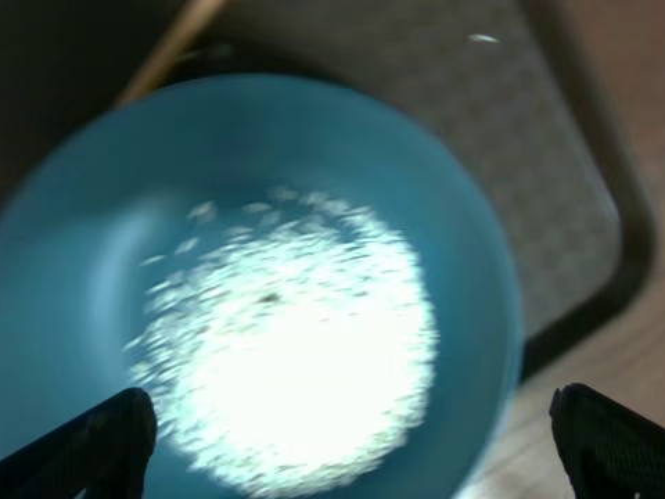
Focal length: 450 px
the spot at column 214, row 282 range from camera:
0.213 metres.
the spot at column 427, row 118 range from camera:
0.225 metres.
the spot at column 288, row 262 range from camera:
0.217 metres.
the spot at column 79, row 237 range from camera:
0.188 metres.
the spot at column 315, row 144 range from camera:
0.203 metres.
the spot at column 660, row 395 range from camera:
0.254 metres.
